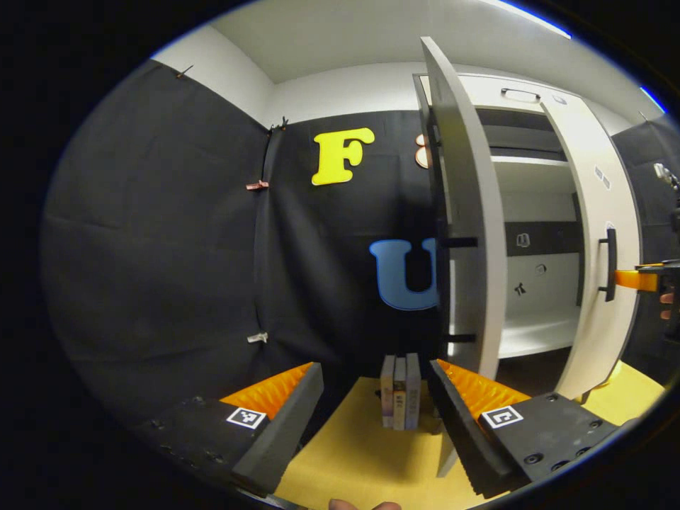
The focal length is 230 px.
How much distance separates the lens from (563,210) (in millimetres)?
462

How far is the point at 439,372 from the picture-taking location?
116 mm

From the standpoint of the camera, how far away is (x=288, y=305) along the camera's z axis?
924 mm

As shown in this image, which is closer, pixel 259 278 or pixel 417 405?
pixel 417 405

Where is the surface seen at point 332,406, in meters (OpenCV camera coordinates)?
(-0.073, 0.843, 0.889)

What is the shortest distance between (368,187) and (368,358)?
0.816 metres

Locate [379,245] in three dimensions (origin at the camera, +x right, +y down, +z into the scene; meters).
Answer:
(0.152, -0.043, 0.872)

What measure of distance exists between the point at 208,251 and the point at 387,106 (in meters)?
1.065

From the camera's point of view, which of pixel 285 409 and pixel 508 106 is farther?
pixel 508 106

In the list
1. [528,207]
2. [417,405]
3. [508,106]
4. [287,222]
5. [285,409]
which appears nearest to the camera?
[285,409]

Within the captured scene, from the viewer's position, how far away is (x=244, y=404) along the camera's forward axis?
0.274 ft

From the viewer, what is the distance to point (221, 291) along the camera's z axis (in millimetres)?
735

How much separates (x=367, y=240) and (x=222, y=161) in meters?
0.693

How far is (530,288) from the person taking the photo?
1.716 ft

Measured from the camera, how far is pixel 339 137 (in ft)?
3.020

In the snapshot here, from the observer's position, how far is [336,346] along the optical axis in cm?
90.0

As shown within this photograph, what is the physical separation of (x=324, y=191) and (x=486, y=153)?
837 mm

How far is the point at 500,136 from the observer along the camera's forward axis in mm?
445

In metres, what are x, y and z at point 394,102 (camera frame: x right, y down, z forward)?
(0.230, -0.870, 0.866)

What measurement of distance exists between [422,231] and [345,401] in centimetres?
80.0

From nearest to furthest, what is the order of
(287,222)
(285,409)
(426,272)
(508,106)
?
(285,409) < (508,106) < (426,272) < (287,222)

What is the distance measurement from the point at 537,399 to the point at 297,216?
37.78 inches

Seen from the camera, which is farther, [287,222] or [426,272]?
[287,222]
